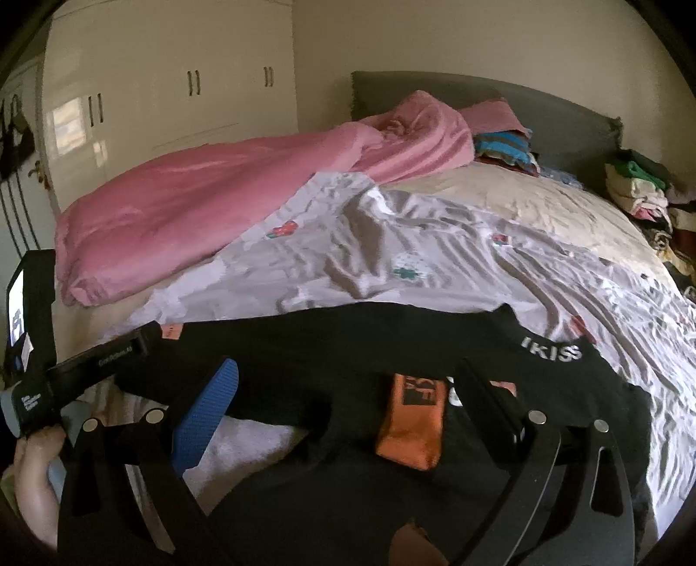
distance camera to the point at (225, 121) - 175 cm
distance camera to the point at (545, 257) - 43 cm
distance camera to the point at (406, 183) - 86 cm
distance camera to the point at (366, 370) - 25 cm
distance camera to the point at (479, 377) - 9 cm
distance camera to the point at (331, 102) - 207 cm
